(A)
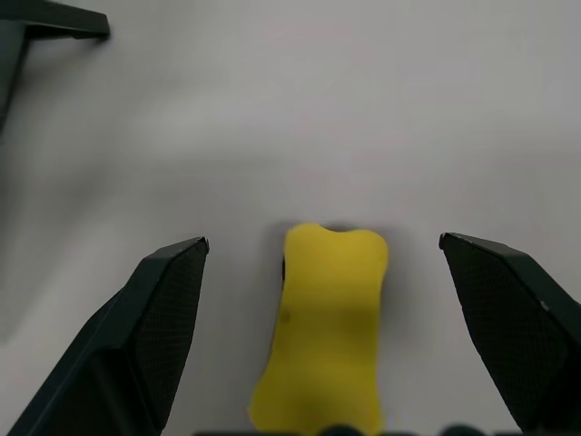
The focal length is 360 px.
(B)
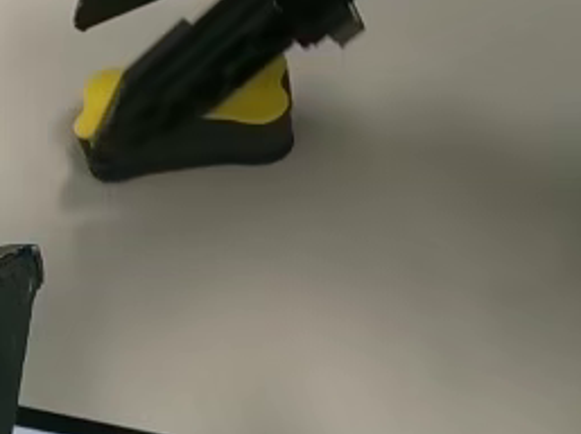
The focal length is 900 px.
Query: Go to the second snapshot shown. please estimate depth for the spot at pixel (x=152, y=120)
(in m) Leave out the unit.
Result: 0.260
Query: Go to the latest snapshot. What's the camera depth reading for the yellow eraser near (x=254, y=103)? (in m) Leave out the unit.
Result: 0.275
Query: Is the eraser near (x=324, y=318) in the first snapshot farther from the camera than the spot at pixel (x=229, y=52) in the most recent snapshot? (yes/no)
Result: no
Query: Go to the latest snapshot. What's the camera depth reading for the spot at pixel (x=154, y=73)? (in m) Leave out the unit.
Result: 0.252
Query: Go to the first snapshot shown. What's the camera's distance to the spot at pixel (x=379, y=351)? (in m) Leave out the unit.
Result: 0.120
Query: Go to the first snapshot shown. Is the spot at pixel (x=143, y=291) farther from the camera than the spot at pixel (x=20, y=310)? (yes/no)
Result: no
